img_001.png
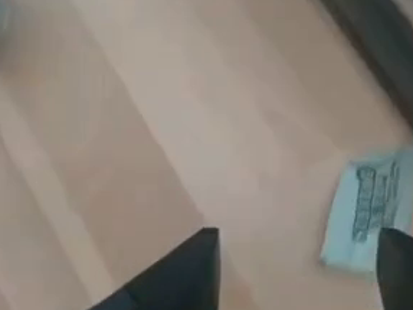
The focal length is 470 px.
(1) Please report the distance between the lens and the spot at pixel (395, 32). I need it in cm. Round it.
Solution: The spot at pixel (395, 32) lies at roughly 20 cm from the camera.
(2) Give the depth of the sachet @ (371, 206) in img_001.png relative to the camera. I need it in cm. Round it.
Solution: The estimated depth of the sachet @ (371, 206) in img_001.png from the camera is 20 cm.
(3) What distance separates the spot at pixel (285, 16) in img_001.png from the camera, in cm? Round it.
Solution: The distance between the lens and the spot at pixel (285, 16) in img_001.png is 22 cm.
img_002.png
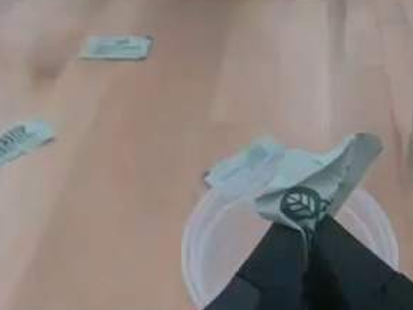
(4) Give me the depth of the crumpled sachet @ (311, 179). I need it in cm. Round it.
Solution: The depth at the crumpled sachet @ (311, 179) is 10 cm.
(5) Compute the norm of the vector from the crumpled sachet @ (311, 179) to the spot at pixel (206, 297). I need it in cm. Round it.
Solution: Measured point to point, the crumpled sachet @ (311, 179) and the spot at pixel (206, 297) are 13 cm apart.
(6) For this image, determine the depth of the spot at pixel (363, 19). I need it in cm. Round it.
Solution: From the look of it, the spot at pixel (363, 19) is 45 cm from the camera.
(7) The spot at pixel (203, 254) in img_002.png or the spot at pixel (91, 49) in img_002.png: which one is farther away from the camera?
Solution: When the spot at pixel (203, 254) in img_002.png and the spot at pixel (91, 49) in img_002.png are compared by camera distance, the farther is the spot at pixel (91, 49) in img_002.png.
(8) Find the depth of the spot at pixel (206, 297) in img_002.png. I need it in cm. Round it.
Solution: Relative to the camera, the spot at pixel (206, 297) in img_002.png sits at a depth of 22 cm.
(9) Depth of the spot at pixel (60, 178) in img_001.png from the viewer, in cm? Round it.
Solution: From where the picture was taken, the spot at pixel (60, 178) in img_001.png is about 22 cm away.
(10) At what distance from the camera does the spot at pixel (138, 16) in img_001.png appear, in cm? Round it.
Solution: In camera coordinates, the spot at pixel (138, 16) in img_001.png has a depth of 23 cm.
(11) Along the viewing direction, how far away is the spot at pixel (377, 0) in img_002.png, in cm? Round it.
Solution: Along the camera's viewing axis, the spot at pixel (377, 0) in img_002.png is 47 cm out.
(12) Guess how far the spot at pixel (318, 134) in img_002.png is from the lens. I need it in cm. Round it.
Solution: The photo places the spot at pixel (318, 134) in img_002.png at a depth of 35 cm.
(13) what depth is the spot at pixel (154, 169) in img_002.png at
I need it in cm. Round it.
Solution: The z-distance from the camera to the spot at pixel (154, 169) in img_002.png is 34 cm.
